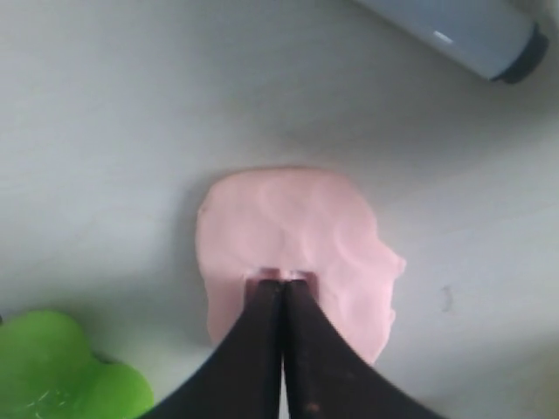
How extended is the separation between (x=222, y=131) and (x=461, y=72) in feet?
0.215

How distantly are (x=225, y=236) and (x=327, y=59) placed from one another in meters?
0.056

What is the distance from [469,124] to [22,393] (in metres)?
0.147

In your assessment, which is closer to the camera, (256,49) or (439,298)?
(256,49)

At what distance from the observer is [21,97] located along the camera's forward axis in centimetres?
12.0

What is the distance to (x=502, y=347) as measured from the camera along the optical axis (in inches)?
5.61

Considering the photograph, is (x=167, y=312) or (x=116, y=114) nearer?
(x=116, y=114)

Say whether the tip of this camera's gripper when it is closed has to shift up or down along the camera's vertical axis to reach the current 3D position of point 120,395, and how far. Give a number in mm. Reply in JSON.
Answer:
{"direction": "down", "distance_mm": 30}

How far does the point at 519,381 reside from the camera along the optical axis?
0.483 ft

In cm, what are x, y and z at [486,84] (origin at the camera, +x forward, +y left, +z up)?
(11.4, -5.5, 2.8)

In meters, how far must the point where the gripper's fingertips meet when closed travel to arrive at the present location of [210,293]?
0.025

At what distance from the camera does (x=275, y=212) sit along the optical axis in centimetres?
12.1

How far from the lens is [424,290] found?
0.136 meters

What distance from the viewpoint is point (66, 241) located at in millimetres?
135

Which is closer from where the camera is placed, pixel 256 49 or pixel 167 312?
pixel 256 49

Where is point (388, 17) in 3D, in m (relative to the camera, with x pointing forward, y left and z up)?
(0.099, -0.025, 0.040)

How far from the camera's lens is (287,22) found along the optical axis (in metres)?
0.110

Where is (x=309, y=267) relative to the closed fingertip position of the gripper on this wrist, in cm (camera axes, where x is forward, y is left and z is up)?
(0.2, -0.7, 1.2)

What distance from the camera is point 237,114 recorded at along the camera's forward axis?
0.119 metres

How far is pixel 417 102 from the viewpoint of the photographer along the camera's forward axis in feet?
0.380

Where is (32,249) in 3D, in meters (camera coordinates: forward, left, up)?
(0.137, 0.077, -0.018)

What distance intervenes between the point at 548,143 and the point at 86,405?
154 millimetres

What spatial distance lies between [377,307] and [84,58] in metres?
0.108

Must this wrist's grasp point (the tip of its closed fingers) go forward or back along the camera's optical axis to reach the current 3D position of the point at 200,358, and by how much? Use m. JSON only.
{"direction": "forward", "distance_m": 0.029}

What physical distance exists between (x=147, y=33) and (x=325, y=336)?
87mm
